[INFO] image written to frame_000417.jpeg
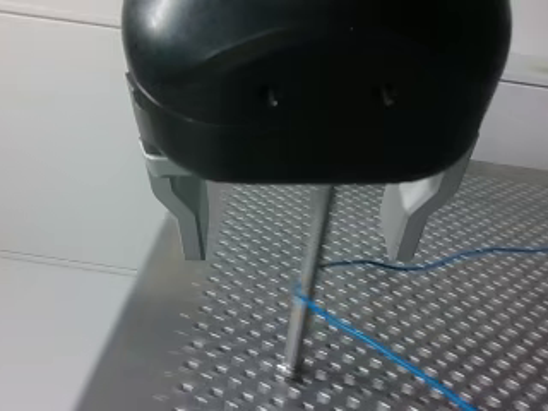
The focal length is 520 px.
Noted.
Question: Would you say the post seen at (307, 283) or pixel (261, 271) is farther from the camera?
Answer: pixel (261, 271)

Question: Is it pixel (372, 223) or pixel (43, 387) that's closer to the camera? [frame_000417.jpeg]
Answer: pixel (372, 223)

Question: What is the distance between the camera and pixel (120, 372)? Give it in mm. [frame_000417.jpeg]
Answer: approximately 341 mm

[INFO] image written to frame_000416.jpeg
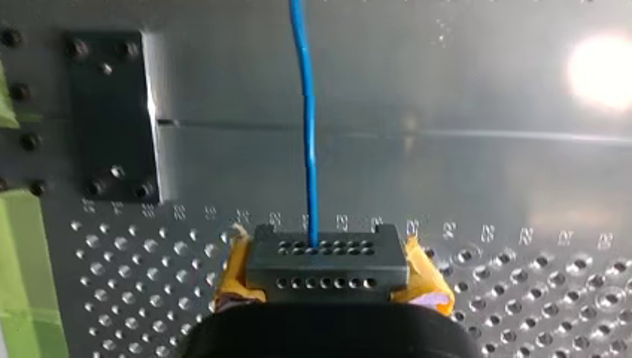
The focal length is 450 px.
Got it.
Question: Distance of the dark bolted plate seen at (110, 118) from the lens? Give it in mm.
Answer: approximately 257 mm

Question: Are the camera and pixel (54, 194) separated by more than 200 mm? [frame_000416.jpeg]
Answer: yes

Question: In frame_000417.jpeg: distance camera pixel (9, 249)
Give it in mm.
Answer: approximately 1479 mm

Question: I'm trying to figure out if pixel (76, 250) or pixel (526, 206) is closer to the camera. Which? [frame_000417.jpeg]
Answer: pixel (526, 206)

